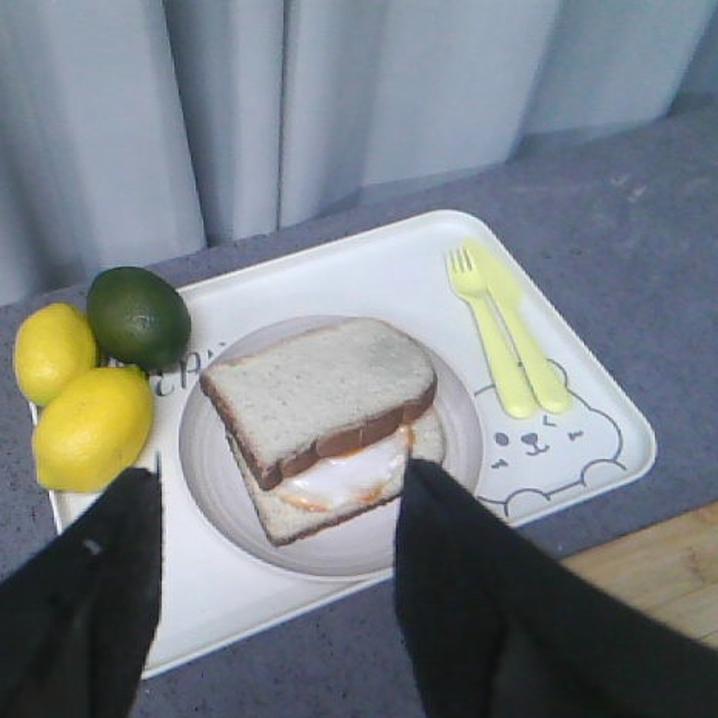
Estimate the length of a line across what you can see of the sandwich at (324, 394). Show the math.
Actual span ≈ 12.9 cm
Edges: (299, 334), (372, 507)
Span in the image = √((372 - 299)² + (507 - 334)²) = 188 px
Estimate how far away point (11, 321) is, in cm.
58.3
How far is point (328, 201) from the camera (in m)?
0.66
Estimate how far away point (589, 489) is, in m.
0.47
